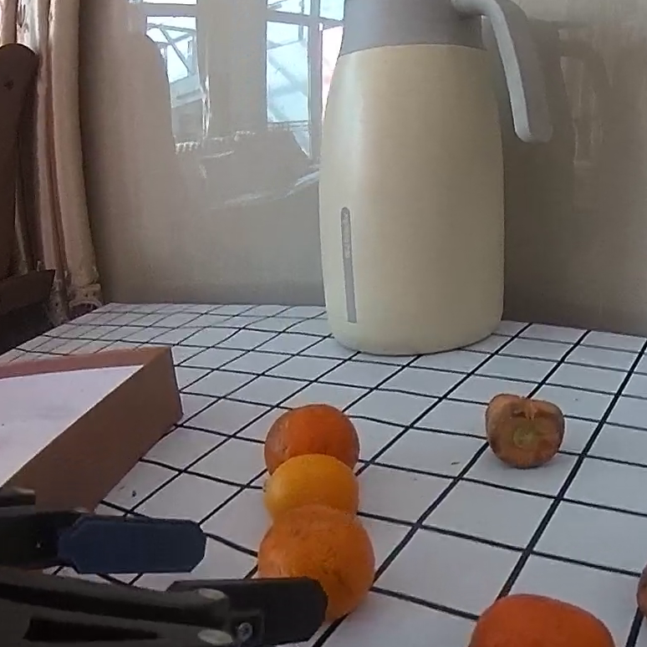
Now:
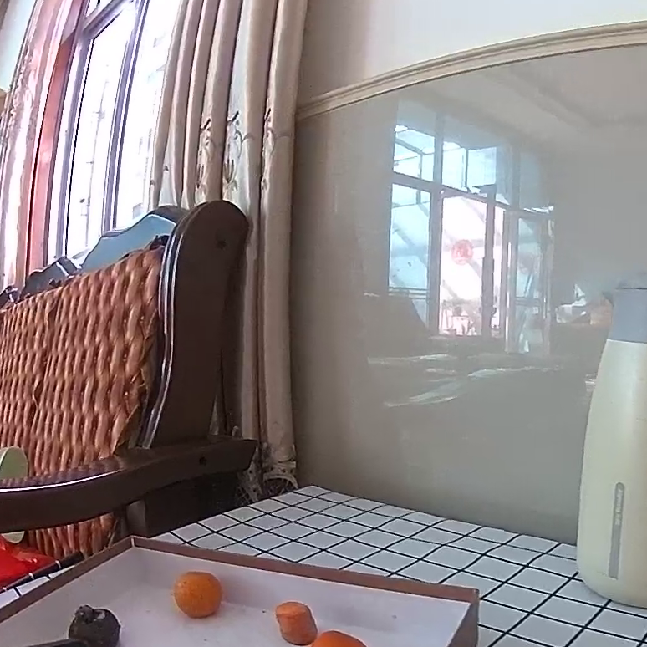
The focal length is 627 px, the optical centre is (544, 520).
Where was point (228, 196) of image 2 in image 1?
[21, 39]
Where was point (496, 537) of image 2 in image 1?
[267, 312]
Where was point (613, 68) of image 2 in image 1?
out of view
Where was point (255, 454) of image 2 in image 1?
[55, 284]
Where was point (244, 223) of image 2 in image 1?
[34, 60]
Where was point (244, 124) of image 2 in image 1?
out of view
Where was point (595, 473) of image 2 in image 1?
[326, 205]
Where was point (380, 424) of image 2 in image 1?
[166, 222]
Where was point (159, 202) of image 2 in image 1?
out of view
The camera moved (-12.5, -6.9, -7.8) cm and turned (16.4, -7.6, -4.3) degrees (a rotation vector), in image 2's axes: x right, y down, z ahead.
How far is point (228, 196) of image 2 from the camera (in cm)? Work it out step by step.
Same point in image 1: (21, 39)
Lens distortion: too large to triangulate
Depth by eye ≈ 73.6 cm
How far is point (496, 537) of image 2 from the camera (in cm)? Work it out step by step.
Same point in image 1: (267, 312)
Lens distortion: too large to triangulate
Depth by eye ≈ 65.8 cm
